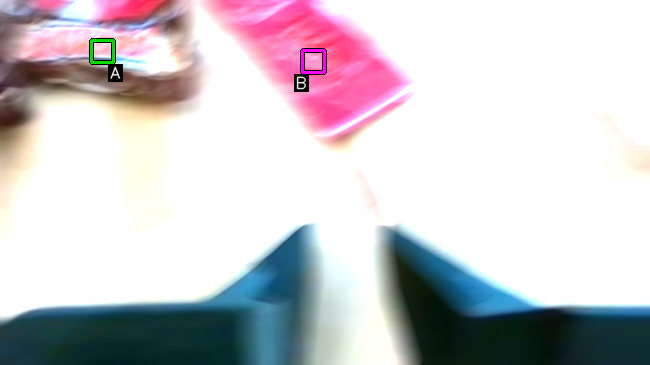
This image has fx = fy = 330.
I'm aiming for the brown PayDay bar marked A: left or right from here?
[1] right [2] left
2
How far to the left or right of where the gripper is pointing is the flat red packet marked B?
0.015 meters left
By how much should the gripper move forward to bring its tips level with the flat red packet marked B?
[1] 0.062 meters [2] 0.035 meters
1
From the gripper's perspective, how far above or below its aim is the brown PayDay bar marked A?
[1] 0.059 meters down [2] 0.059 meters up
2
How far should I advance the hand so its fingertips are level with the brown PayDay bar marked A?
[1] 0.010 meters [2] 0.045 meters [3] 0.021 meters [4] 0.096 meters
2
